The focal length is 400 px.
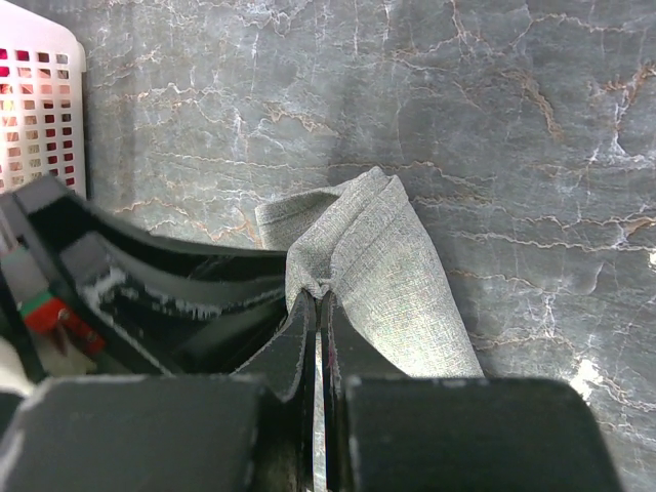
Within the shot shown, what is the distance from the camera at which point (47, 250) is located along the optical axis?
100 millimetres

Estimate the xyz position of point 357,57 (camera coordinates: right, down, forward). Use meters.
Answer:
(0.014, -0.086, 0.182)

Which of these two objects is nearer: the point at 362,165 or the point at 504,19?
the point at 504,19

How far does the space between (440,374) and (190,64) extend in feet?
0.741

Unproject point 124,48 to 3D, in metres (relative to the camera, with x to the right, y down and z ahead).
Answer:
(-0.141, -0.139, 0.278)

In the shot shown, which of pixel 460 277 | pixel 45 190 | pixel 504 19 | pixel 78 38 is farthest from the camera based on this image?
pixel 78 38

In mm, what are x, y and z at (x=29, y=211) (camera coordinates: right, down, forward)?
(-85, -10, 114)

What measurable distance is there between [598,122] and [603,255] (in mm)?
48

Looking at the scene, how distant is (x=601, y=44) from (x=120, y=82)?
0.965 ft

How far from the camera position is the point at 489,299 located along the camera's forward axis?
0.572ft

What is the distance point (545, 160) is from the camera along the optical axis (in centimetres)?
14.9

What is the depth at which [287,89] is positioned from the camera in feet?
0.682

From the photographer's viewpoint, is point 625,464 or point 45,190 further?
point 625,464

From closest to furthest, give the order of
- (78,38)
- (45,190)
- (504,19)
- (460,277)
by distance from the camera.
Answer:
(45,190), (504,19), (460,277), (78,38)

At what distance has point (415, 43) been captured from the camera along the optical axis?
0.166 m

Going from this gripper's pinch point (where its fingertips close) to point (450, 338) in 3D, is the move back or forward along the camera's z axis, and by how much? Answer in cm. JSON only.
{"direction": "forward", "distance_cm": 2.1}

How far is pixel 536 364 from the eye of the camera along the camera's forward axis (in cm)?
16.9

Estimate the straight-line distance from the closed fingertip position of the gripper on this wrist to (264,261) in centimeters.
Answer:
4.3

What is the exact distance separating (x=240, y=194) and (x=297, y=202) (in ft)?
0.226

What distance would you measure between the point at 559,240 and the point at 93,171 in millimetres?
353

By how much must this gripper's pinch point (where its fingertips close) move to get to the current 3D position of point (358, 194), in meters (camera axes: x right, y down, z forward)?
(0.015, -0.042, 0.013)

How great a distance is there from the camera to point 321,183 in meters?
0.210

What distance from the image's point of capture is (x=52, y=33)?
27.9cm

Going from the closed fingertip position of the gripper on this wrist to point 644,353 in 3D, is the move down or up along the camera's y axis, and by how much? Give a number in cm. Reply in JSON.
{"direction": "down", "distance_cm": 1.8}

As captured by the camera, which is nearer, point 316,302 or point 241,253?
point 316,302

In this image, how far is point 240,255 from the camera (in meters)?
0.171

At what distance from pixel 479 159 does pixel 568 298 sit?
0.065 metres
